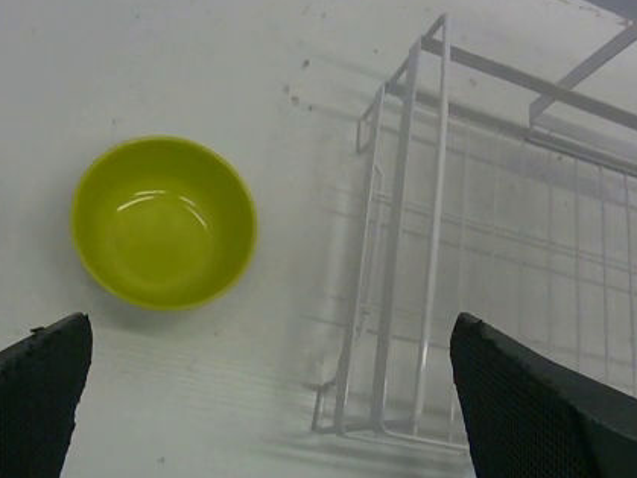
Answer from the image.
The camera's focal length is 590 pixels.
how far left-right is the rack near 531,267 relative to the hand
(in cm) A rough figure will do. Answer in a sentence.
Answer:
The lateral move that lines the hand up with the rack near 531,267 is 21 cm to the right.
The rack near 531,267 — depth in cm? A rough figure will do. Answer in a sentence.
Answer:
The rack near 531,267 lies at roughly 50 cm from the camera.
